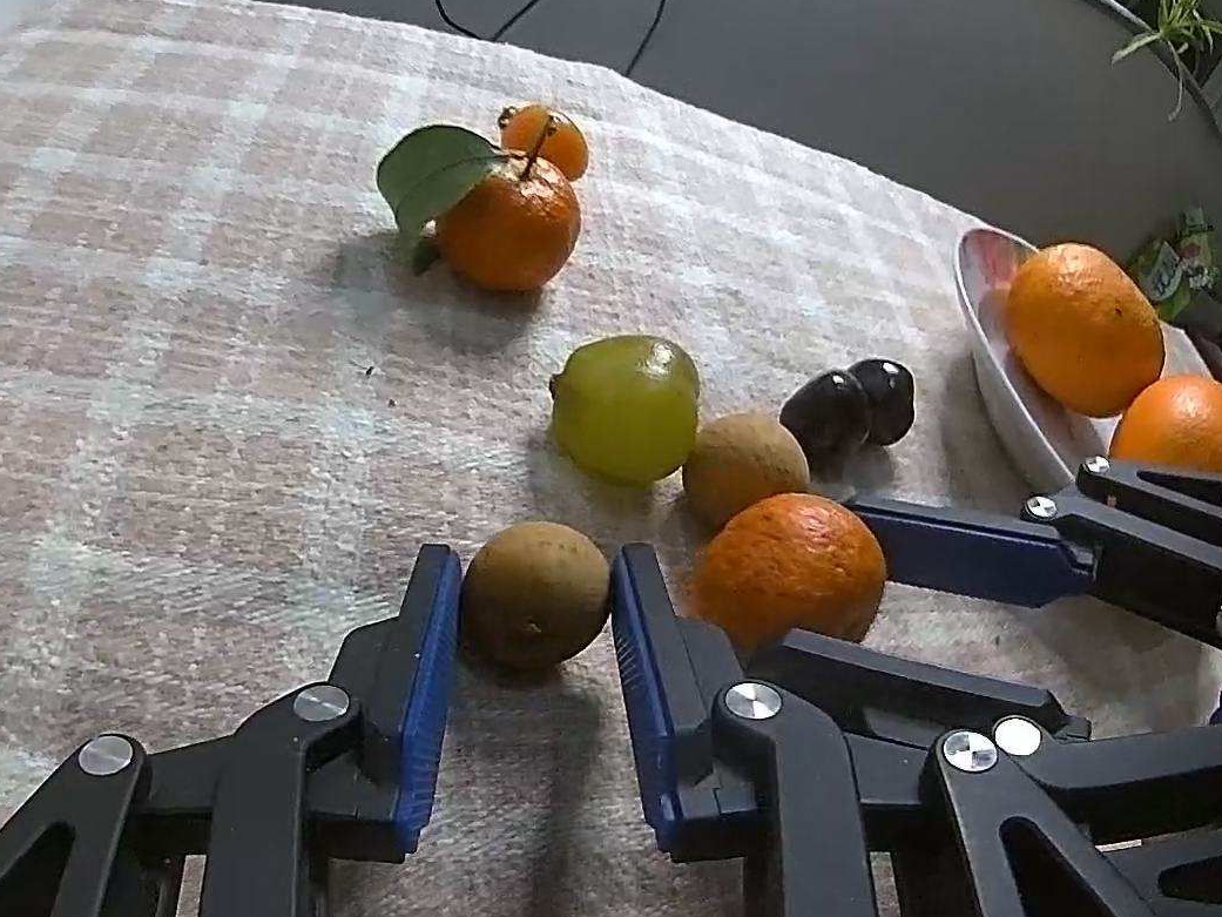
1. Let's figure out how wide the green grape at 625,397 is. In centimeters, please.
roughly 3.1 centimeters
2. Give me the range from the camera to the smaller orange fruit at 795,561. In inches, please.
roughly 4.7 inches
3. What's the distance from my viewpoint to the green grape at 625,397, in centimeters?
roughly 15.0 centimeters
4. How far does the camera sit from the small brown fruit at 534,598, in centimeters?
roughly 11.4 centimeters
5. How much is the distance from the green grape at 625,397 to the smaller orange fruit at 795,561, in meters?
roughly 0.050 meters
